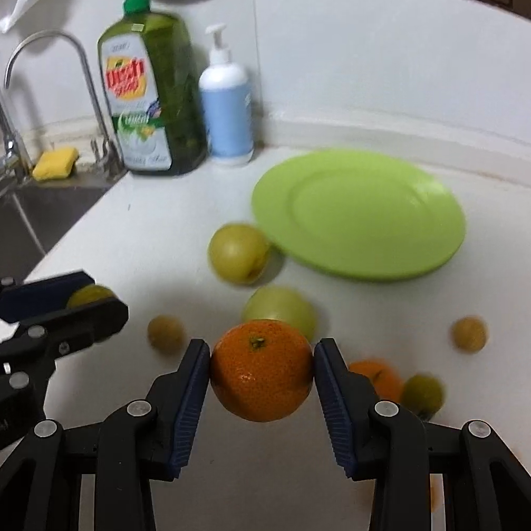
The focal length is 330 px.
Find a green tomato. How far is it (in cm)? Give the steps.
Position in the image: (272, 302)
Endpoints: (249, 299), (316, 318)
Size in pixels = sqrt((316 - 249)^2 + (318 - 299)^2) = 70 px
True size ≈ 4.4 cm
Depth = focal length * true size / size in pixels = 330 * 4.4 / 70 = 20.7 cm
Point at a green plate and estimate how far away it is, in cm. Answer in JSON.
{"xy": [351, 214], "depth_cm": 31.9}
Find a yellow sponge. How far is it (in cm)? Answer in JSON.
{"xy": [56, 164], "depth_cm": 49.1}
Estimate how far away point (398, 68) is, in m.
0.344
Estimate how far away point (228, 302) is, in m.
0.254
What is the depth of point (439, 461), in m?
0.060
